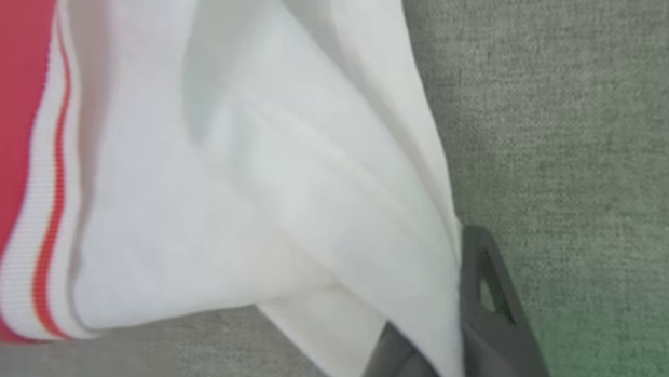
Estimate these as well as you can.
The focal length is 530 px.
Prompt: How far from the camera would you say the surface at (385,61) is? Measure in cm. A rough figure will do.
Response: 11 cm

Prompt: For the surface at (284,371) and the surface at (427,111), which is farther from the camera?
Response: the surface at (284,371)

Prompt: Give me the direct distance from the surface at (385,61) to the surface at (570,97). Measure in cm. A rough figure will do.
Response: 4 cm

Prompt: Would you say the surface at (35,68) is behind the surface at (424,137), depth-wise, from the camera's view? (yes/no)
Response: yes

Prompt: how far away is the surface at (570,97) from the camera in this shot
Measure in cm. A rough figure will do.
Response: 10 cm

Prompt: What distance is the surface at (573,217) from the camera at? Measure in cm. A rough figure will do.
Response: 10 cm

